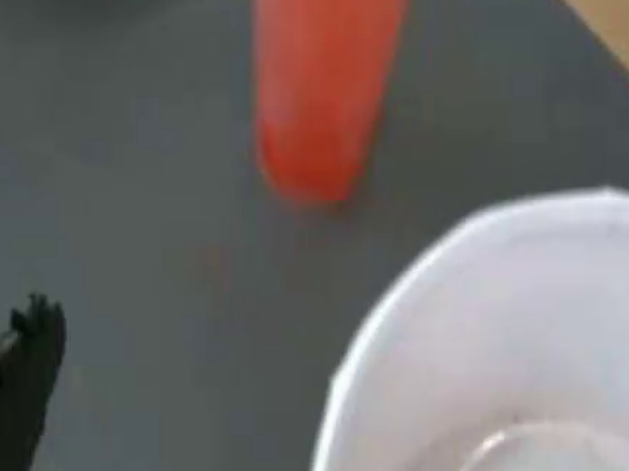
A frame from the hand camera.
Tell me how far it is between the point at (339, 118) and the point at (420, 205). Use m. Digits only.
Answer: 0.08
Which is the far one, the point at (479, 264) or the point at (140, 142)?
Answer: point at (140, 142)
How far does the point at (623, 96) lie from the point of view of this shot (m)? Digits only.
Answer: 0.46
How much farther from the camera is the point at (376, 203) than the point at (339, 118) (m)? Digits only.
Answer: 0.05
